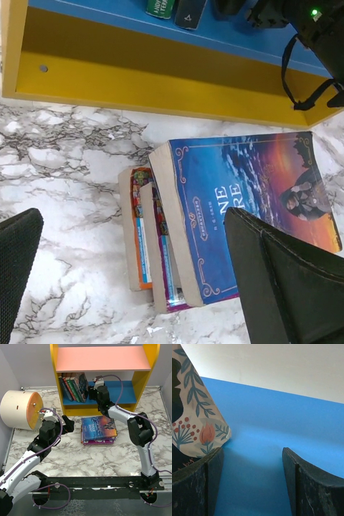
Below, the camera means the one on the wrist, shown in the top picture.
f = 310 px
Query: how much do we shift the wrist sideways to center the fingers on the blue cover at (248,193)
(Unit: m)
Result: That's 0.110 m right.
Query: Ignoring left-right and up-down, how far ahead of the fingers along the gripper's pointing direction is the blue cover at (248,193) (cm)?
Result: 10.3 cm more.
